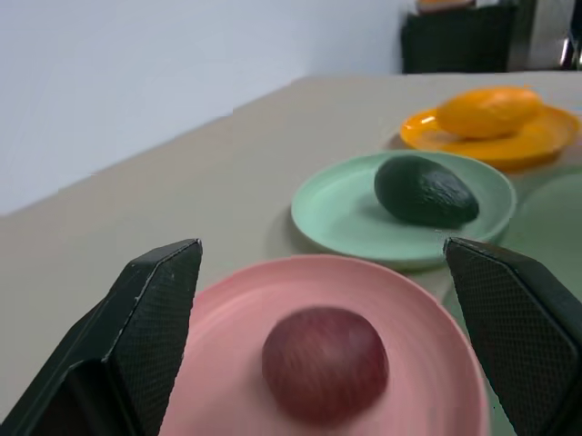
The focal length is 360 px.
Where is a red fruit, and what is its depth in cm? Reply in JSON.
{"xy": [325, 364], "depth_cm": 16.5}
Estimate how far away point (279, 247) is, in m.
0.313
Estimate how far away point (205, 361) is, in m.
0.220
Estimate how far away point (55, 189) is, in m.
0.553
